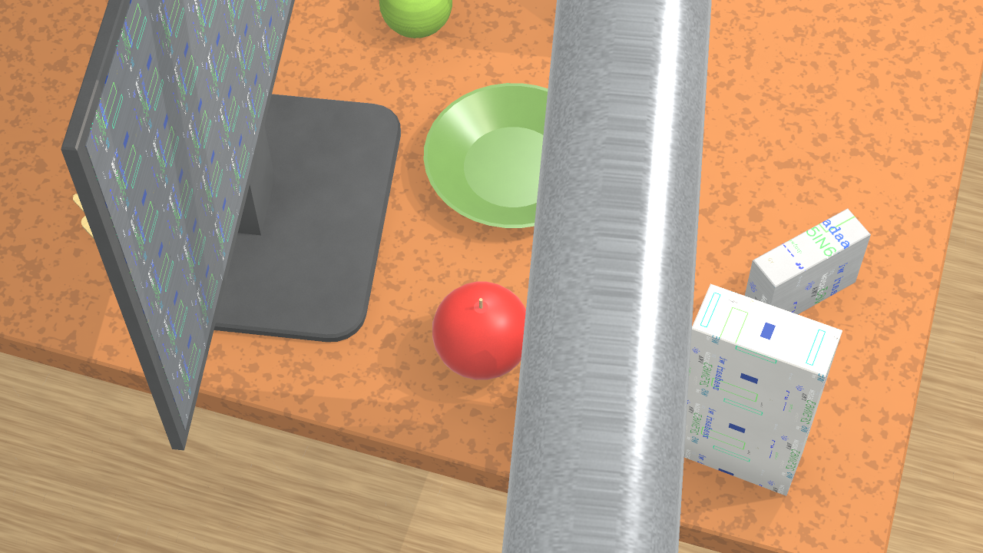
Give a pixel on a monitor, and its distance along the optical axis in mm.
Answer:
(193, 173), 1050 mm

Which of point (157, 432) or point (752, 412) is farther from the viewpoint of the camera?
point (157, 432)

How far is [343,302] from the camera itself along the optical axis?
1.278 m

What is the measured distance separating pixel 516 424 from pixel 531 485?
0.084 feet

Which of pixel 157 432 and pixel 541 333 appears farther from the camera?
pixel 157 432

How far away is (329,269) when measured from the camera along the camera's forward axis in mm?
1294

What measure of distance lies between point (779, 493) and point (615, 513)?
76.9 centimetres

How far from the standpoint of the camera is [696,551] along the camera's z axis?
6.785 ft

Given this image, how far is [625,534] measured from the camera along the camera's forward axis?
45.7 cm

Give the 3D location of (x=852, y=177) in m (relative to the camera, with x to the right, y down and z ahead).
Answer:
(0.284, -0.078, 1.348)

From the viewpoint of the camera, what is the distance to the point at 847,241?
1.236 meters

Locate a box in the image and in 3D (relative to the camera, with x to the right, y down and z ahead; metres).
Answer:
(810,265), at (0.228, -0.008, 1.225)

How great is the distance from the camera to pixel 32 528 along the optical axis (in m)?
2.091

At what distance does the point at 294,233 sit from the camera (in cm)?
131.2

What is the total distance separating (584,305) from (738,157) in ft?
2.953

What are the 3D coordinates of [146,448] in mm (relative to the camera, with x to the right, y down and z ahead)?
(-433, 216, 2147)

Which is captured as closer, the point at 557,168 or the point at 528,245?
the point at 557,168

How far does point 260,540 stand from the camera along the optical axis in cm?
208.0

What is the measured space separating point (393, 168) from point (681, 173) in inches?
33.72
